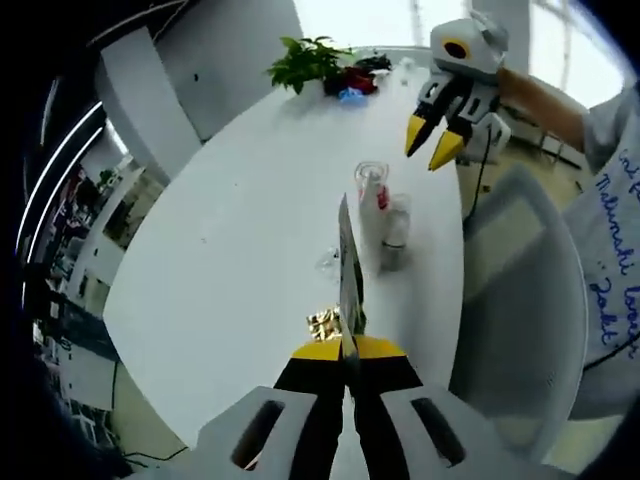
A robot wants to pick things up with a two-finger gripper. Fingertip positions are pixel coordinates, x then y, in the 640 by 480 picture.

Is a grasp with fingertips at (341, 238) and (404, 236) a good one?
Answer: No

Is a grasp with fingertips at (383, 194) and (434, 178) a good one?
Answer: No

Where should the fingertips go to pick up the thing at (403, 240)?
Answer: [[347, 201], [407, 178]]

